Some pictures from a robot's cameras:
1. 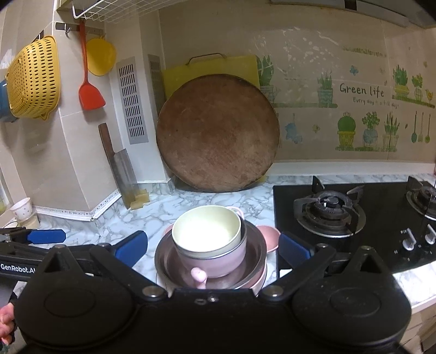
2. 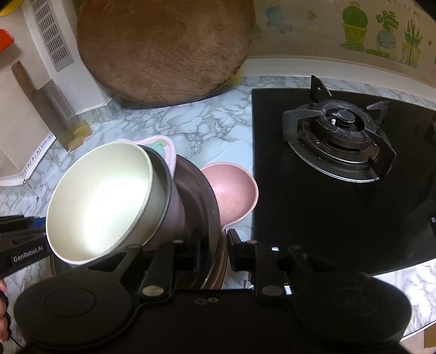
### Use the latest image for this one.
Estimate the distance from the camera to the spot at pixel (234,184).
21.0cm

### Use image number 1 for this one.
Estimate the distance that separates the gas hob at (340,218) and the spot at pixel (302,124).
37.4cm

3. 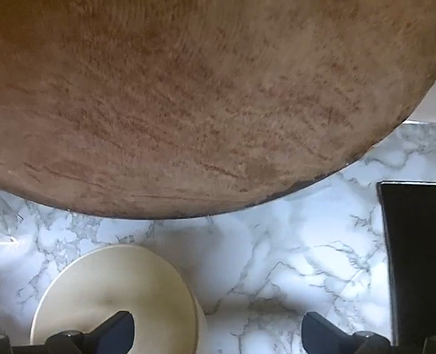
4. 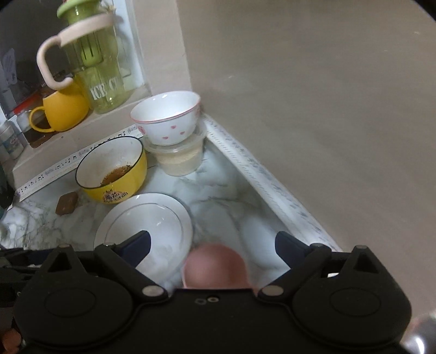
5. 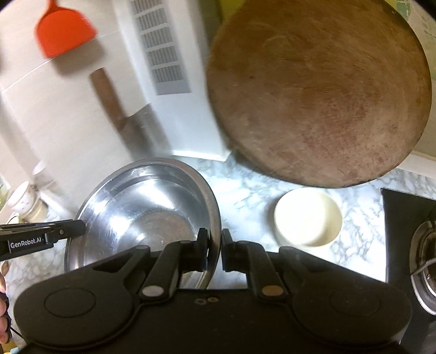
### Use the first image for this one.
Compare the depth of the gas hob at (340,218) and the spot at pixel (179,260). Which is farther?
the gas hob at (340,218)

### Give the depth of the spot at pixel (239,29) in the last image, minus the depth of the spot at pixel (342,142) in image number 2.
-3.5cm

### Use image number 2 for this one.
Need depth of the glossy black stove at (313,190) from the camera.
23.9cm

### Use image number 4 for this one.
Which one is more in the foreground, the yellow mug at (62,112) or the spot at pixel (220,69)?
the spot at pixel (220,69)

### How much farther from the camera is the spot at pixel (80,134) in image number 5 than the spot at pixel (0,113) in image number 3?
7.5cm

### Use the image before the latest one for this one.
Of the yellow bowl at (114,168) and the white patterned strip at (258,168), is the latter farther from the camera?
no

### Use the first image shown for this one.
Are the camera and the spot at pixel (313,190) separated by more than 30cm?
yes

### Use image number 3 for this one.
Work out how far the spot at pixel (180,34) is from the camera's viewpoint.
15.2cm

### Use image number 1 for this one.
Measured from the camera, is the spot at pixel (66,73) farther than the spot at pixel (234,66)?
no

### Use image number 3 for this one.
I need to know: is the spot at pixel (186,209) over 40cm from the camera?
no

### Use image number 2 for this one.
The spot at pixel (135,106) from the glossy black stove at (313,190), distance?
49.0cm

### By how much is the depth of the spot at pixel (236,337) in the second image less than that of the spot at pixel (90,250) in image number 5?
14.4cm

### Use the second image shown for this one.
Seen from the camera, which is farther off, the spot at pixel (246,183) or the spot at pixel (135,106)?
the spot at pixel (135,106)

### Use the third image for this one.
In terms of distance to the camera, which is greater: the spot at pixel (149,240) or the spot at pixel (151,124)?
the spot at pixel (149,240)

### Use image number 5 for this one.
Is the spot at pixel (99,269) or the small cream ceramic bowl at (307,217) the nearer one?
the spot at pixel (99,269)

